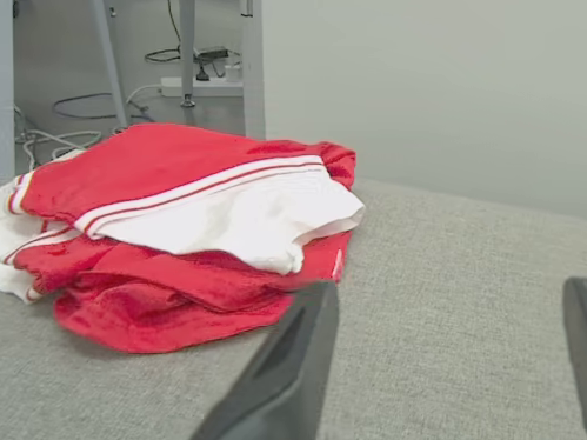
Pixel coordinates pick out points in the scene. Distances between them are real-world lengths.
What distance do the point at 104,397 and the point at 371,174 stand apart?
1.789 feet

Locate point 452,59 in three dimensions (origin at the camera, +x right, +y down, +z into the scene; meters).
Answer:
(0.183, -0.189, 0.660)

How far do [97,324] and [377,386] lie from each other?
0.137 meters

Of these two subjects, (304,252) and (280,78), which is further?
(280,78)

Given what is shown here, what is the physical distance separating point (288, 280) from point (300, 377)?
242 millimetres

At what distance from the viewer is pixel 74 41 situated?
2.300 meters

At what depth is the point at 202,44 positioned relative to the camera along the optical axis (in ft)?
7.304

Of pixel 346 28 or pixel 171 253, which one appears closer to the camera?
pixel 171 253

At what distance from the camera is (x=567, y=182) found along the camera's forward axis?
659mm

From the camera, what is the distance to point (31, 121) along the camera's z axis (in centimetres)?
160.8

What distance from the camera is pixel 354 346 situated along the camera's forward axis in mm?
300

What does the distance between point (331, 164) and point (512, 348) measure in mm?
211

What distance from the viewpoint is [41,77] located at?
6.372ft

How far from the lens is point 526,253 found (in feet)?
1.247

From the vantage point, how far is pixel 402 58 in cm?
68.5

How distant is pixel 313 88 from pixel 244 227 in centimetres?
47.2

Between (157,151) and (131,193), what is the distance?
50 millimetres

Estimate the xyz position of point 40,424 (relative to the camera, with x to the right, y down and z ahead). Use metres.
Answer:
(-0.108, 0.089, 0.272)

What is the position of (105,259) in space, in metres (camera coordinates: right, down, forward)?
(-0.097, 0.021, 0.332)

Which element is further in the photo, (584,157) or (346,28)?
(346,28)

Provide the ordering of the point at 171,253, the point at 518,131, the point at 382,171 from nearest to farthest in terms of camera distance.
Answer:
the point at 171,253
the point at 518,131
the point at 382,171

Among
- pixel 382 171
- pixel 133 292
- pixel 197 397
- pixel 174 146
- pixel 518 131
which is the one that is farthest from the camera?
pixel 382 171

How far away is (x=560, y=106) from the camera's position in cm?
62.5
